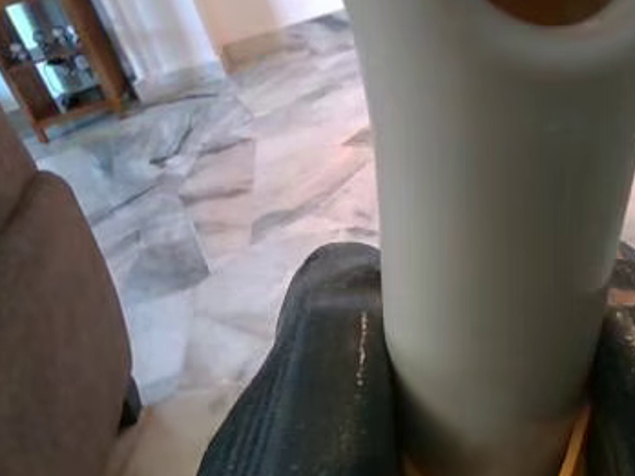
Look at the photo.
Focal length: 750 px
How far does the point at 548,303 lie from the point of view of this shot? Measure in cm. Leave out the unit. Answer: 6.0
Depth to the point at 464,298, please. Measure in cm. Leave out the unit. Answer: 6.0
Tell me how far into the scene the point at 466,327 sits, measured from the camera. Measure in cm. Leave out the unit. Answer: 6.1
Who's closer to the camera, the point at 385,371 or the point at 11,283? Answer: point at 385,371
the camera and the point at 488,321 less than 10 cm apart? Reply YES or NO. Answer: YES.
